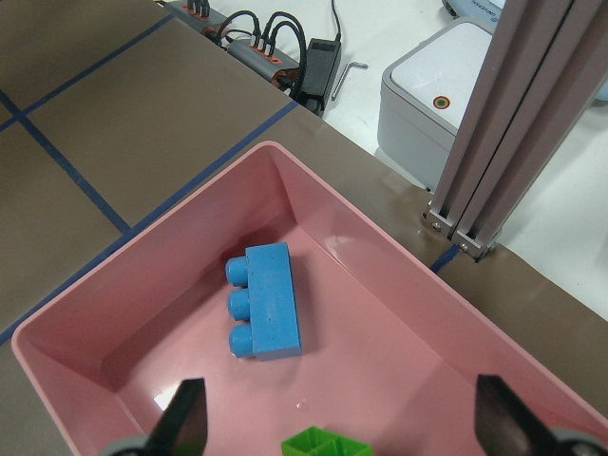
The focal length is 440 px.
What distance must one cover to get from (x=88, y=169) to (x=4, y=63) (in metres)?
0.24

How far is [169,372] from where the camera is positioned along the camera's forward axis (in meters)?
0.38

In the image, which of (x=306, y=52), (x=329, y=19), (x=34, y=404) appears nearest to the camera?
(x=34, y=404)

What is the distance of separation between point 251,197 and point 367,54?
37.3 cm

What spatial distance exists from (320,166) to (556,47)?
274mm

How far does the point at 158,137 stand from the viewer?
1.660 feet

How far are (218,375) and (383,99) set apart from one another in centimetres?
33.1

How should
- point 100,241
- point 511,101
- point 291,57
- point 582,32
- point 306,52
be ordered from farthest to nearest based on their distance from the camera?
point 291,57 > point 306,52 > point 100,241 > point 511,101 > point 582,32

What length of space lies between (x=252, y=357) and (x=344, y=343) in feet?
0.26

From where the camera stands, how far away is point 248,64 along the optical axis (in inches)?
24.23

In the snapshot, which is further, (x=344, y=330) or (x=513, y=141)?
(x=344, y=330)

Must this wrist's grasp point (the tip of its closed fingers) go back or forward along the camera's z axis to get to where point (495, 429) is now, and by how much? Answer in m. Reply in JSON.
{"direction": "back", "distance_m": 0.030}

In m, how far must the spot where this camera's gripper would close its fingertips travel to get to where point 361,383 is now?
0.22

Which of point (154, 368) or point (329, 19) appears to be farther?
point (329, 19)

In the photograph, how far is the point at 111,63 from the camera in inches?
22.40

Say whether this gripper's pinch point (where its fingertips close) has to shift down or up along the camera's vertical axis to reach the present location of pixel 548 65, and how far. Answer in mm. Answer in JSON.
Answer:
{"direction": "up", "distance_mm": 143}

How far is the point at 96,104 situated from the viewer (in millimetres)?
538

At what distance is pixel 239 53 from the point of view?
62.6cm

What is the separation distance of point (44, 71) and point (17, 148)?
0.409 feet

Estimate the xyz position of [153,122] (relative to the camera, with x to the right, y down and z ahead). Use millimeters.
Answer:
(-179, -124, 517)

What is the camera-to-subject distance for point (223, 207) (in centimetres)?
37.6

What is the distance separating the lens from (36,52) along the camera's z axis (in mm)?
589

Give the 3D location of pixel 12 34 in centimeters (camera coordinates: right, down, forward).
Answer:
(-40.9, -27.0, 61.1)

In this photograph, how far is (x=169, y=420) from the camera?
4.66 inches

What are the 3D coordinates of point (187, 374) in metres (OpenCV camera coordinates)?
(-0.101, 0.125, 0.377)

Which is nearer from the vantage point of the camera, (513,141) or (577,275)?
(513,141)

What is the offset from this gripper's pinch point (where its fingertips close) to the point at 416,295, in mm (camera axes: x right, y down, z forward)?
(71, -7, 172)
